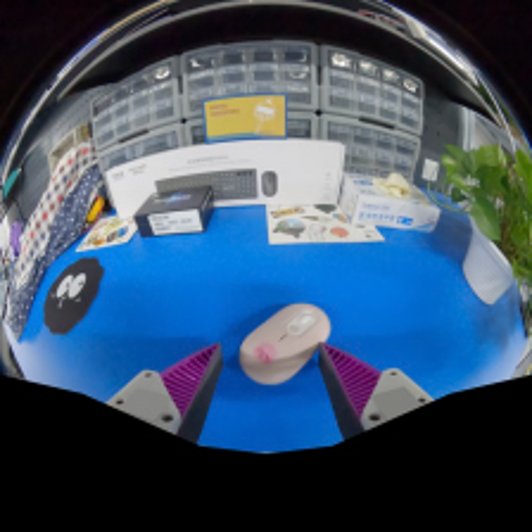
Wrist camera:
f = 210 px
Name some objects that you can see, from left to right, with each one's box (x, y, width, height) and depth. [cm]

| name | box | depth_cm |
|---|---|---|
| sticker sheet | [76, 216, 62, 36] | 40.1 |
| clear plastic drawer cabinet | [97, 124, 88, 47] | 36.8 |
| white keyboard box | [104, 140, 240, 78] | 37.7 |
| black box | [135, 185, 79, 53] | 33.2 |
| clear plastic drawer cabinet | [185, 112, 133, 33] | 36.2 |
| yellow box | [204, 95, 83, 47] | 30.0 |
| pink computer mouse | [240, 304, 90, 81] | 17.4 |
| sticker sheet | [266, 204, 119, 41] | 37.3 |
| clear plastic drawer cabinet | [321, 114, 99, 69] | 38.9 |

